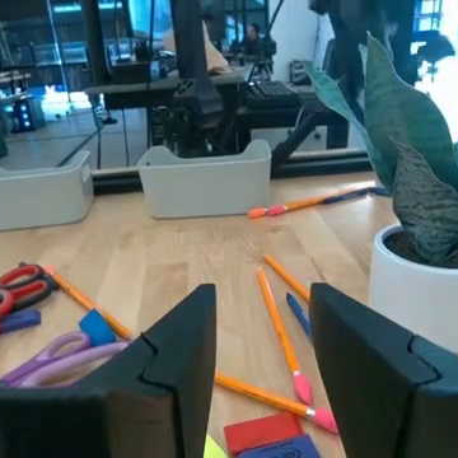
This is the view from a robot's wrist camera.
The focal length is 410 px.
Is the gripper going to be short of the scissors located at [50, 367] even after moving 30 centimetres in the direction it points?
No.
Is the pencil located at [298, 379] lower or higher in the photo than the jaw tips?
In the photo, the pencil located at [298, 379] appears lower than the jaw tips.
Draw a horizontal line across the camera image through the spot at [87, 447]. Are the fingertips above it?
Yes.
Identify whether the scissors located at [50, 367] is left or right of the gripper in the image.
From what I can see, left.
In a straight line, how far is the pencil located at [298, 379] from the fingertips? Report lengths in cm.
Around 21.0 centimetres to the pencil located at [298, 379].
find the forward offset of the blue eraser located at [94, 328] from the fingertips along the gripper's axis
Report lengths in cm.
About 21.9 centimetres, forward only.
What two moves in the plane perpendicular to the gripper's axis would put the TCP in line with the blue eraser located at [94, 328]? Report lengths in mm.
The alignment correction needed for the blue eraser located at [94, 328] in the end effector's frame is 129 millimetres to the left and 151 millimetres down.
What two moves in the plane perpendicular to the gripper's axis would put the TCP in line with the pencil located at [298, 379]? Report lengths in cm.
The alignment correction needed for the pencil located at [298, 379] in the tool frame is 4.1 centimetres to the right and 14.5 centimetres down.
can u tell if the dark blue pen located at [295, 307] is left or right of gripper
right
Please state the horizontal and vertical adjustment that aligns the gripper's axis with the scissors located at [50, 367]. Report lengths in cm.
The alignment correction needed for the scissors located at [50, 367] in the gripper's own frame is 14.7 centimetres to the left and 15.0 centimetres down.
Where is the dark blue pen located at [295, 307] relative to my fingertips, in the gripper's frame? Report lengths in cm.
Move 5.2 centimetres to the right, 13.8 centimetres down and 23.7 centimetres forward.
